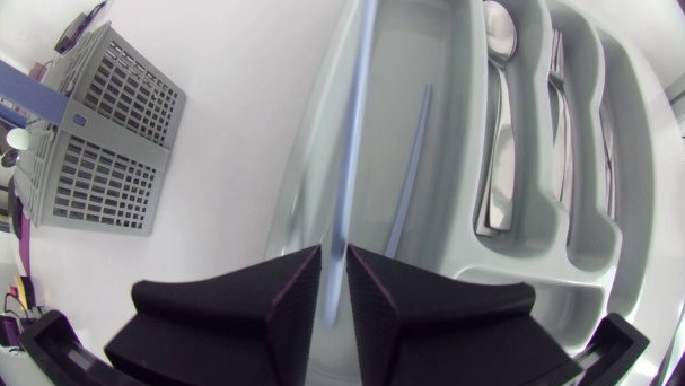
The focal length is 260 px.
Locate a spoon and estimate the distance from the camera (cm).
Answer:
[500,61], 16.1 cm

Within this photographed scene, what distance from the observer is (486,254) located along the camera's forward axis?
10.6 centimetres

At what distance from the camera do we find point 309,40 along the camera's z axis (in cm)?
19.6

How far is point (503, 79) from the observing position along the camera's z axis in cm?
15.5

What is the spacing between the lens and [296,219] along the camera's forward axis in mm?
125

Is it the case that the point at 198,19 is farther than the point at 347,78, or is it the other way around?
the point at 198,19

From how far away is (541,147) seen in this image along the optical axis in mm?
131

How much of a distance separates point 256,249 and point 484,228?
154mm

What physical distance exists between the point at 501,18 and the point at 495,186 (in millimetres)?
149

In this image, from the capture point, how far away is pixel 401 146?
16.7 centimetres

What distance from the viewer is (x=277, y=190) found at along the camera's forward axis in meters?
0.174

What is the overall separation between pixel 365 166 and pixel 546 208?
4.69 inches

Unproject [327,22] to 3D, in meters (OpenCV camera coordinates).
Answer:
(-0.013, -0.157, 0.199)

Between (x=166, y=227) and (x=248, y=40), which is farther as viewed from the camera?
(x=248, y=40)

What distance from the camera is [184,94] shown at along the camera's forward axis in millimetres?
196

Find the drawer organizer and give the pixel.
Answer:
(439, 229)

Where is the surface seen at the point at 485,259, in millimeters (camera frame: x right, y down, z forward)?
(68, 32, 106)

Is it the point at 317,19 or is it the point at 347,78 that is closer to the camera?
the point at 347,78

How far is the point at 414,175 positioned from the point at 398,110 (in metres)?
0.049
